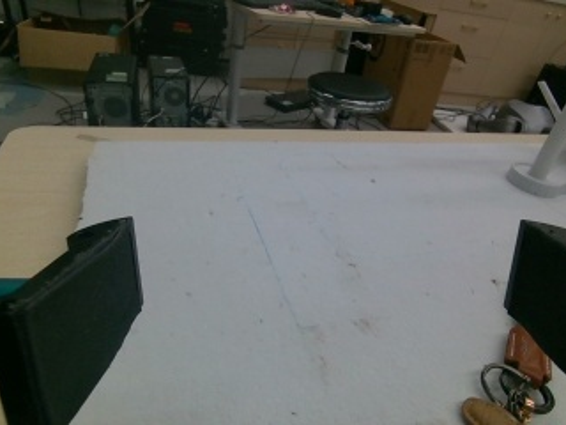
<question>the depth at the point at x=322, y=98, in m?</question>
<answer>roughly 1.324 metres</answer>
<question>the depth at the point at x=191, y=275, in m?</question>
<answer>roughly 0.257 metres</answer>
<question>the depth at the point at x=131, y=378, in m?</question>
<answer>roughly 0.193 metres</answer>
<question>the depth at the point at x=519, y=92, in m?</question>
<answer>roughly 2.863 metres</answer>
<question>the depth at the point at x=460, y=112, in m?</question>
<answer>roughly 2.688 metres</answer>
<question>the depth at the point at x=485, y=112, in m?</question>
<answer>roughly 2.476 metres</answer>
